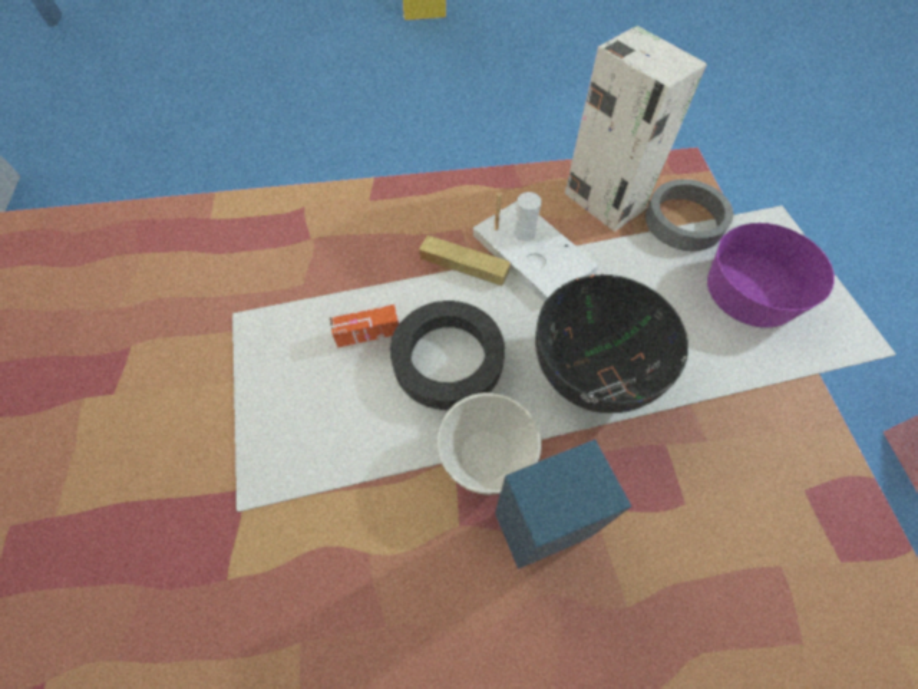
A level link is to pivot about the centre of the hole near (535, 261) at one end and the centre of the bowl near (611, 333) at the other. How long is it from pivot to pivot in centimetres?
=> 14
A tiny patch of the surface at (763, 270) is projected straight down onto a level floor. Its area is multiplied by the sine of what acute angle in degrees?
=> 90
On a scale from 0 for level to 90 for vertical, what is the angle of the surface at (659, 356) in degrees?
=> 63
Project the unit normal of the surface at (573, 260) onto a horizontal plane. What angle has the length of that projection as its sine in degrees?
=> 0
